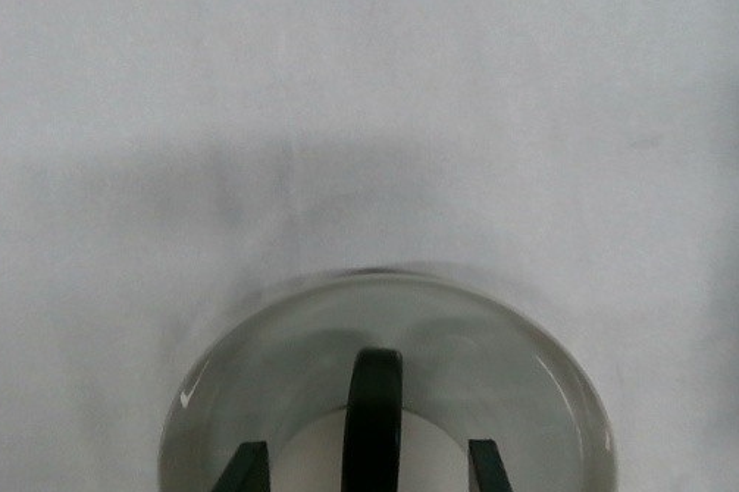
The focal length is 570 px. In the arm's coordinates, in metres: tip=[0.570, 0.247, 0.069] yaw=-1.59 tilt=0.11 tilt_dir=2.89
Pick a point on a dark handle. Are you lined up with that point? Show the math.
Dark handle: pixel (369, 431)
Where the gripper would land: (367, 466)
Offset right in the picture: about 0.001 m
Offset up in the picture: about 0.011 m
Picture right, in the arm's axes = (cos(yaw), sin(yaw)) = (cos(-1.59), sin(-1.59)) = (-0.019, -1.000)
Picture up, in the arm's axes = (-sin(yaw), cos(yaw)) = (1.000, -0.019)
Move = offset right * picture right + offset up * picture up = 0.001 * (-0.019, -1.000) + 0.011 * (1.000, -0.019) = (0.011, -0.001) m
Goal = tip + move = (0.570, 0.247) + (0.011, -0.001) = (0.581, 0.246) m
Distance to move = sqrt(0.011^2 + (-0.001)^2) = 0.011 m
Lined up (within 0.02 m)? 0.011 < 0.02, so yes
